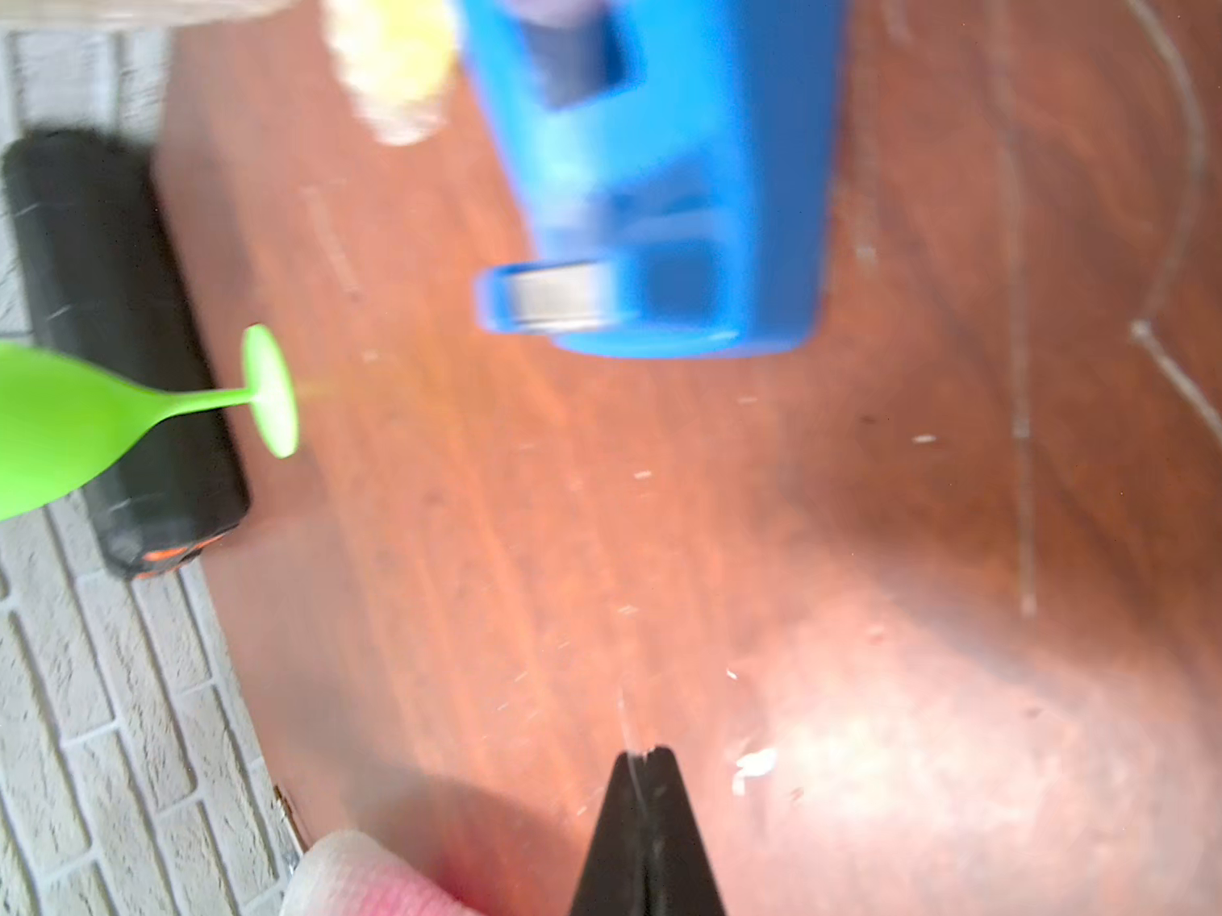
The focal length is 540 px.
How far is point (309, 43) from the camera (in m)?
0.199
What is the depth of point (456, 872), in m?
0.303
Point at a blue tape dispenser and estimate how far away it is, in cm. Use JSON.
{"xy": [655, 184], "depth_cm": 8.5}
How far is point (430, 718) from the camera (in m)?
0.273
